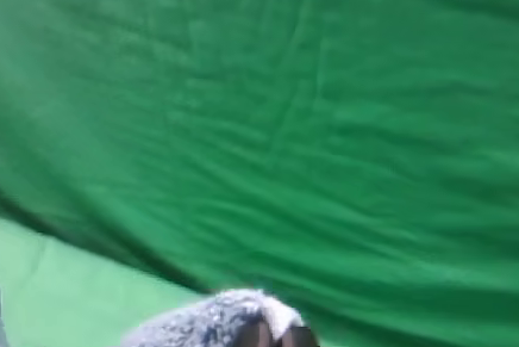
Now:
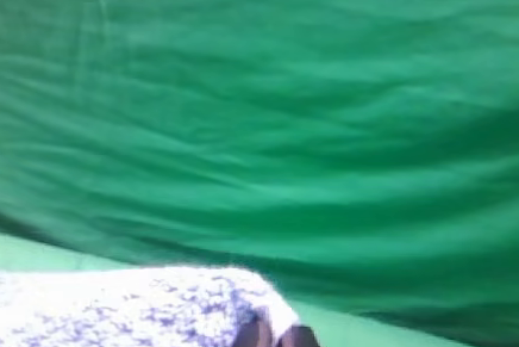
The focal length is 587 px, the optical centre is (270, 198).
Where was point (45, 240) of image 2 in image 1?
[202, 290]
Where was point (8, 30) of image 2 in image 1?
[223, 99]
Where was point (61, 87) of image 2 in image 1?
[255, 152]
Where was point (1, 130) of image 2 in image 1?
[187, 185]
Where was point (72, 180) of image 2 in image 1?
[240, 237]
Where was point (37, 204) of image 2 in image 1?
[199, 255]
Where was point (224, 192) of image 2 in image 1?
[391, 266]
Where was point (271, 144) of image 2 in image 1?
[454, 225]
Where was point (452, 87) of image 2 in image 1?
out of view
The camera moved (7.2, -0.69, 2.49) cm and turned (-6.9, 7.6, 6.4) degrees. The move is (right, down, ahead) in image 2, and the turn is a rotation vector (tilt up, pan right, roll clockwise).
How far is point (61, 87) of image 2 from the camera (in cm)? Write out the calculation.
In image 1: (255, 152)
Lens distortion: small
Without the rotation = (255, 152) rotated by (6.9, -7.6, -6.4) degrees = (166, 85)
Parallax in x = 166 - 61 = 105 px
Pixels from centre = 166 - 270 = -104 px
Depth = (focal length * move right - pixels from centre * move ahead) / parallax = (587 * 7.2 - (-104) * 2.49) / 105 = (4226.4 - (-258.96)) / 105 = 4485.36 / 105 = 42.7 cm
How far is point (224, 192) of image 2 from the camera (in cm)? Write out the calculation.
In image 1: (391, 266)
Lens distortion: small
Without the rotation = (391, 266) rotated by (6.9, -7.6, -6.4) degrees = (314, 185)
Parallax in x = 314 - 224 = 90 px
Pixels from centre = 314 - 270 = 44 px
Depth = (focal length * move right - pixels from centre * move ahead) / parallax = (587 * 7.2 - 44 * 2.49) / 90 = (4226.4 - 109.56) / 90 = 4116.84 / 90 = 45.7 cm
